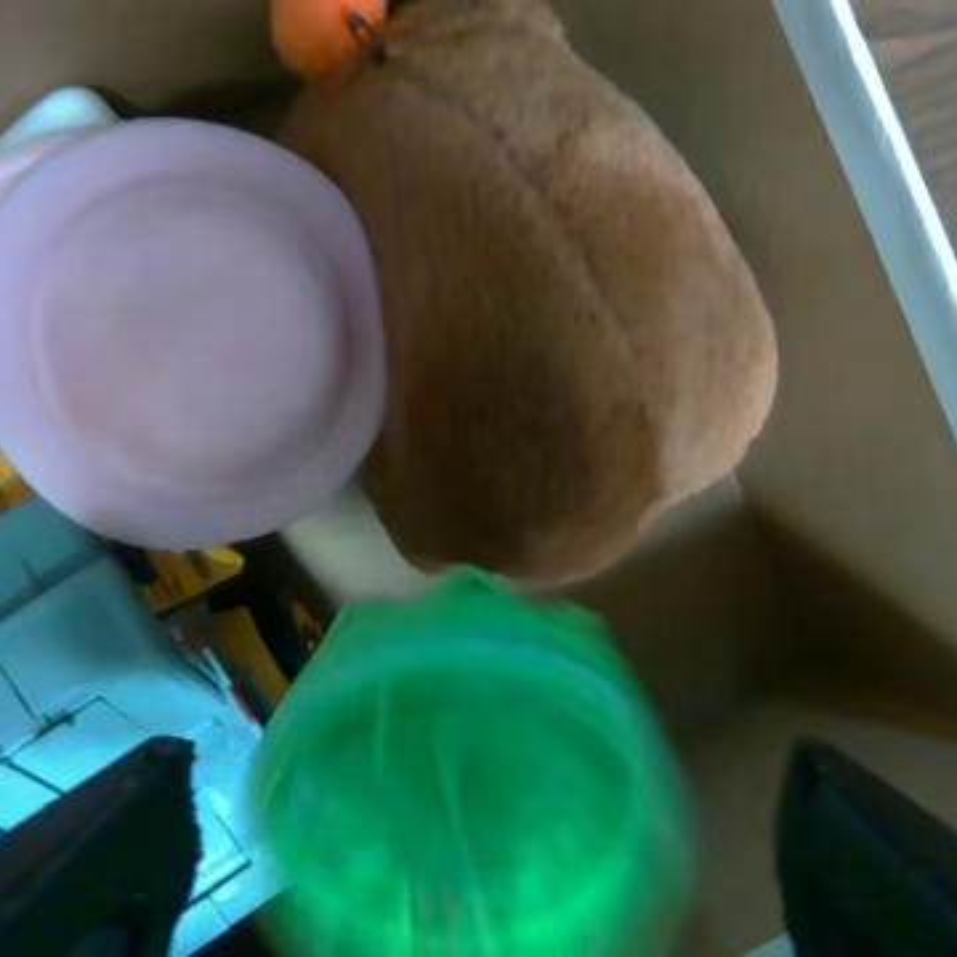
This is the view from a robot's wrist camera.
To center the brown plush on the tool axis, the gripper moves 0.017 meters to the right and 0.036 meters up.
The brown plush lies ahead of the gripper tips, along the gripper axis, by 0.059 meters.
